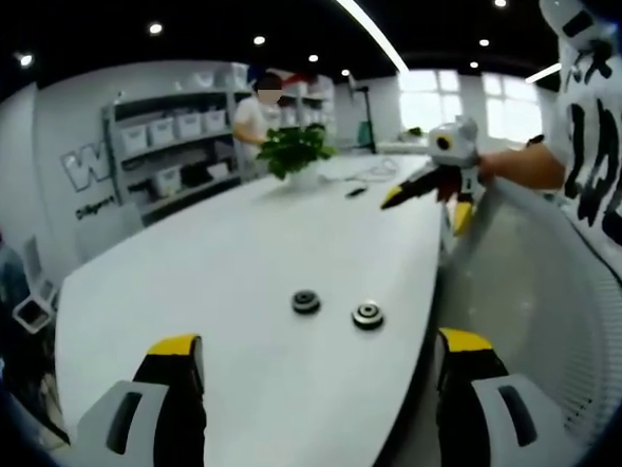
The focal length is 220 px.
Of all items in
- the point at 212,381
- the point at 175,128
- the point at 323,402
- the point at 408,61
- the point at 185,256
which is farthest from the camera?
the point at 408,61

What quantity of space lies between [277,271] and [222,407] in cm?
28.8

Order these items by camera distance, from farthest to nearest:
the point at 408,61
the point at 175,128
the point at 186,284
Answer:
the point at 408,61 > the point at 175,128 > the point at 186,284

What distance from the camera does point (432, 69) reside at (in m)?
3.333

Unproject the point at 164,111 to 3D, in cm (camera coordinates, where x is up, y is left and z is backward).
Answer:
(147.4, 179.7, -200.2)

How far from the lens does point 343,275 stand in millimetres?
395

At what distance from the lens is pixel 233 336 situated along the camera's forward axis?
29.2 cm

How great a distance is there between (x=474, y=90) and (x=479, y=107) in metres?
0.395

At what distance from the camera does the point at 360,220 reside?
613mm

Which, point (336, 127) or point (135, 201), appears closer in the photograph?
point (135, 201)

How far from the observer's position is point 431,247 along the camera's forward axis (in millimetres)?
425

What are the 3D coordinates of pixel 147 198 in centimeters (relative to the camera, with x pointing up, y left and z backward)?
(41.0, 192.9, -211.0)

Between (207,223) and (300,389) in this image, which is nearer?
(300,389)

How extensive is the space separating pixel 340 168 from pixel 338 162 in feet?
0.975

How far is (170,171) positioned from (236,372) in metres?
2.430

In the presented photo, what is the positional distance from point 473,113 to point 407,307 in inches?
200.64

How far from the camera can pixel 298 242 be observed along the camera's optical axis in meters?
0.542

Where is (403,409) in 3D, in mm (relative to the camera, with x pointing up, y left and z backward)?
(-192, -99, -172)

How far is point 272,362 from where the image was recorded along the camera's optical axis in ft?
0.805

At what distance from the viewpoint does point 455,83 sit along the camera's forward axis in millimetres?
3214

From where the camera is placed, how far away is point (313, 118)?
3952 mm

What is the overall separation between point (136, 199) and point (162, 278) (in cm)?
231.0

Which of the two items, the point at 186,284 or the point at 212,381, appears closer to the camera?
the point at 212,381
